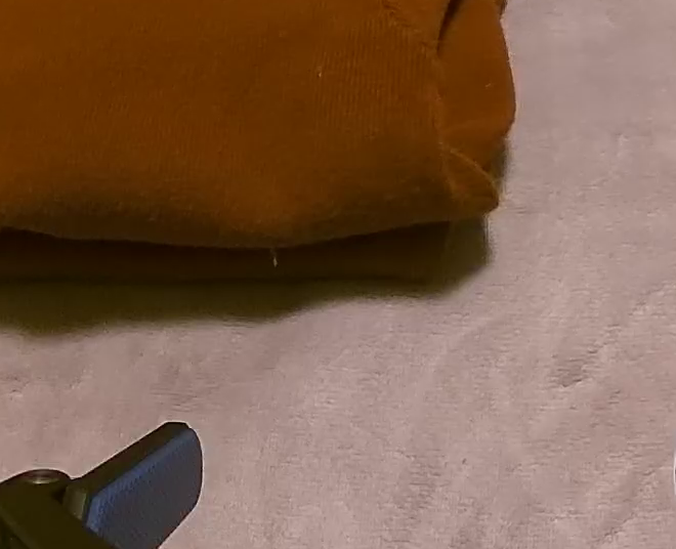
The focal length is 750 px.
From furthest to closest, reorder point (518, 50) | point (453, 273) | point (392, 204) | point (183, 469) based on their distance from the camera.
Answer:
point (518, 50), point (453, 273), point (392, 204), point (183, 469)

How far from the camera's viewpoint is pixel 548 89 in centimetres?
30.7

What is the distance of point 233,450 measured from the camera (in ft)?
0.794

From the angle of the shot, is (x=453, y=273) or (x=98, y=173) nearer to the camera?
(x=98, y=173)

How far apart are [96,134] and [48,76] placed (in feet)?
0.120

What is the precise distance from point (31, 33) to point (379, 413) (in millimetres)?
192

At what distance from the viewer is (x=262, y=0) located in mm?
274

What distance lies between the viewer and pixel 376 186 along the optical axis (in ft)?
0.769

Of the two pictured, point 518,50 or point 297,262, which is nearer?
point 297,262

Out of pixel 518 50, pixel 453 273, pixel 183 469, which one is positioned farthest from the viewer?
pixel 518 50

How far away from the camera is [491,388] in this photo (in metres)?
0.244

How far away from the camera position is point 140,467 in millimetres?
108

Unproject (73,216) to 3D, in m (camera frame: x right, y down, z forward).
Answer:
(-0.086, -0.018, 0.239)

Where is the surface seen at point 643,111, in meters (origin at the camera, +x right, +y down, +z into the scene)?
(0.127, -0.068, 0.297)

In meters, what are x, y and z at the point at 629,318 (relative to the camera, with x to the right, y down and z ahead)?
(0.100, 0.015, 0.251)

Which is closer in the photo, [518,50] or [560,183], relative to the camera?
[560,183]

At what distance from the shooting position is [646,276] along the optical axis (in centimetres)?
25.8

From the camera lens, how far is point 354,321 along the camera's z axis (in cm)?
26.1

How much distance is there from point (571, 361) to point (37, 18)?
23.7cm

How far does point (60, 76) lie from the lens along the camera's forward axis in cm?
25.5

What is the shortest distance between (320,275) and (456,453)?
0.255 ft

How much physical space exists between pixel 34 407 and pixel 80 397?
1.9cm

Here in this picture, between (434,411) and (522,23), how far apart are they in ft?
0.614
